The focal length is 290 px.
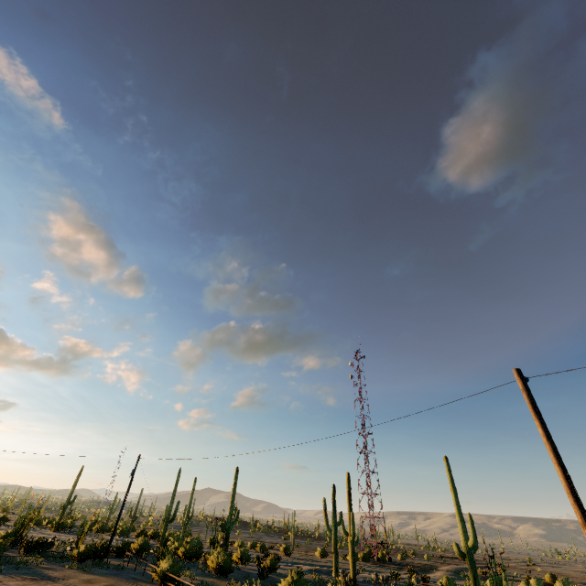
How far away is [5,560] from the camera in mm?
23984

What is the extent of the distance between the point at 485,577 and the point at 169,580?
75807mm

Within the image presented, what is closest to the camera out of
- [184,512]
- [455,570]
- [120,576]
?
[120,576]

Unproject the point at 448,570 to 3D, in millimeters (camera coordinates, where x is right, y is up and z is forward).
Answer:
(34860, -62419, 65812)

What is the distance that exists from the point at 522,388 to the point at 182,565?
38462 millimetres

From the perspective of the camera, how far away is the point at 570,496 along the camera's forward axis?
21.9 ft

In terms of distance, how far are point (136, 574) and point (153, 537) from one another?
45.9 metres

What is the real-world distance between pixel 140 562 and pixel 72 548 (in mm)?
8224

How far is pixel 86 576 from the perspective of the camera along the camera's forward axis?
2156 centimetres

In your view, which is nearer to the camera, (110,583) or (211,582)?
(110,583)

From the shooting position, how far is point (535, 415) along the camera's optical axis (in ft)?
25.5

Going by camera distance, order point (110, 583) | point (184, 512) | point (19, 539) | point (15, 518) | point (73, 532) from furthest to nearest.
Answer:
point (15, 518) > point (73, 532) > point (184, 512) > point (19, 539) > point (110, 583)

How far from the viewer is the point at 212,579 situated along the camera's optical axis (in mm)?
25219

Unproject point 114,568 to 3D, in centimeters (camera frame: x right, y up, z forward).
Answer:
(-1519, -2346, 2498)

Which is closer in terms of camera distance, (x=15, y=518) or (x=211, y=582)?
(x=211, y=582)

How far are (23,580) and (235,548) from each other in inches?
2551

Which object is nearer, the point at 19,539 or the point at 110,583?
the point at 110,583

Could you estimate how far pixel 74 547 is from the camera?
30.8m

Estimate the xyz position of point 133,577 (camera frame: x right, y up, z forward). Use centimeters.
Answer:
(-1248, -2221, 2289)

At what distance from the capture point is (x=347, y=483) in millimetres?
35750

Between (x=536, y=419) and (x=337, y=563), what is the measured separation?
32.4m

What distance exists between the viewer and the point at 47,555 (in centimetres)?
2775

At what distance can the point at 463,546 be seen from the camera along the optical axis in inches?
926
